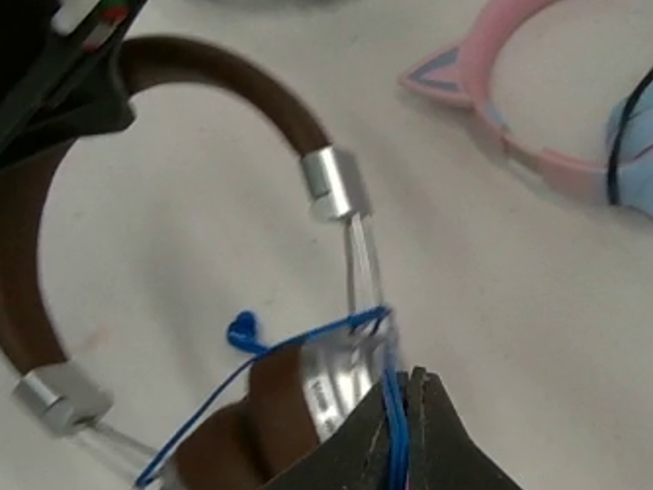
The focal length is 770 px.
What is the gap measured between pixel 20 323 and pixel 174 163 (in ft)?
0.665

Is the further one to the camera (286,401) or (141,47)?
(141,47)

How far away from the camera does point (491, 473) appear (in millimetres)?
89

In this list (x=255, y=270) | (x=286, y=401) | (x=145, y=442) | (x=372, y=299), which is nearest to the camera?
(x=286, y=401)

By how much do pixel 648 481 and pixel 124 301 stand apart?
31.2 cm

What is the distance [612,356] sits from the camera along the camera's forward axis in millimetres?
390

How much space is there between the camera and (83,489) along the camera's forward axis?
42.6 cm

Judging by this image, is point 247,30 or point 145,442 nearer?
point 145,442

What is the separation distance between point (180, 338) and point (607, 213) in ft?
0.838

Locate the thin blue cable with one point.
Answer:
[397,444]

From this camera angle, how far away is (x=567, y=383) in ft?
1.277

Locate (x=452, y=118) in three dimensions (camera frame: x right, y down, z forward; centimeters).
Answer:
(7.9, -7.9, 47.8)

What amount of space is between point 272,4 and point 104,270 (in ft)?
0.706

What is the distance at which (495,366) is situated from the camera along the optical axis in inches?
15.85

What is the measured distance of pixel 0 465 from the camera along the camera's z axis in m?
0.443

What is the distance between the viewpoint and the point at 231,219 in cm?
48.1

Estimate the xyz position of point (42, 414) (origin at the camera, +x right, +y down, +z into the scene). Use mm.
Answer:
(-111, 68, 315)

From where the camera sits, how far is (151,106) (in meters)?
0.534
